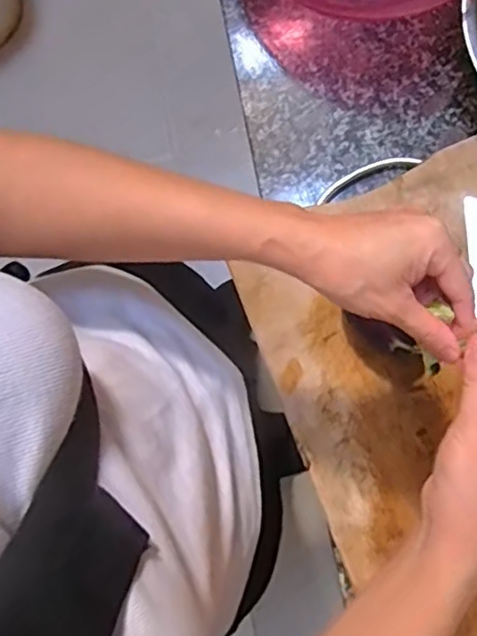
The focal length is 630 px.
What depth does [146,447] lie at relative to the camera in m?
0.359

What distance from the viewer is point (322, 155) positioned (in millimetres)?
578

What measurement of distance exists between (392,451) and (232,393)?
15.6 cm

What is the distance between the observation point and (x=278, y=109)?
23.11 inches

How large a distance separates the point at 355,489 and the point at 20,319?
0.355 meters

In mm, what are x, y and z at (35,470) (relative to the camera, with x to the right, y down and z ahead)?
(-70, 51, 258)

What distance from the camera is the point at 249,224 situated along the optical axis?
33.9 cm

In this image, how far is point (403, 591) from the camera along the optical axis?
345mm

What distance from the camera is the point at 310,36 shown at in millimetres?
582

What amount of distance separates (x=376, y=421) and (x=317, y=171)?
0.753ft

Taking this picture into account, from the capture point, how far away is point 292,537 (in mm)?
1280

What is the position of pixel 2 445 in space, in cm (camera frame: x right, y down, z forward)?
(-7.9, 4.0, 24.7)

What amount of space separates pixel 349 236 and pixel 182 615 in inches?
7.30

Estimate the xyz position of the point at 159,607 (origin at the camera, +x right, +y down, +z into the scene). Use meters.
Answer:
(-0.027, 0.108, 0.283)

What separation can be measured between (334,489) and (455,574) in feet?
0.715

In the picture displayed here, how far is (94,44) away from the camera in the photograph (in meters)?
1.437

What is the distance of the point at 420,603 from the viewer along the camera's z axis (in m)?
0.336
